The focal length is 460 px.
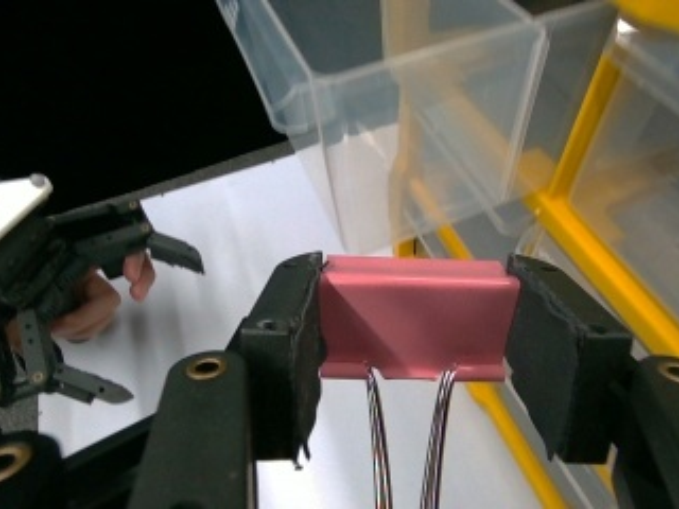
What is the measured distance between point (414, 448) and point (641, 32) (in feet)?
0.985

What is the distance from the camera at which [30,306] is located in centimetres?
29.0

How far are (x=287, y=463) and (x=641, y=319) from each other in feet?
0.877

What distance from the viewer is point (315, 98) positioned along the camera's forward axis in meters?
0.126

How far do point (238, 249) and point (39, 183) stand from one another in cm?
20.5

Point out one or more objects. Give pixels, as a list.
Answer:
- pulled-out clear drawer (397,100)

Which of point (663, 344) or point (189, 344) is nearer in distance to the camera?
point (663, 344)

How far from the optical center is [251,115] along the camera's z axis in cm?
122.4

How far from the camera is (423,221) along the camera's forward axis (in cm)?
18.5

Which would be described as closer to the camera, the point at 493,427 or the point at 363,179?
the point at 363,179

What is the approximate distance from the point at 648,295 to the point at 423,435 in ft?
0.742

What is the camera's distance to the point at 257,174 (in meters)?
0.519

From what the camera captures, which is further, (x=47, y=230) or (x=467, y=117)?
(x=47, y=230)

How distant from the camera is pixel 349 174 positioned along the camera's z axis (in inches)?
6.04

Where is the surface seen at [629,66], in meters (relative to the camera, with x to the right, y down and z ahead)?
(0.085, -0.055, 0.129)

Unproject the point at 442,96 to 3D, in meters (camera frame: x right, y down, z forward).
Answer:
(0.031, -0.048, 0.137)

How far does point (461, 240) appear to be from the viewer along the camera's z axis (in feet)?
0.956

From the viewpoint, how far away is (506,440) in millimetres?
320
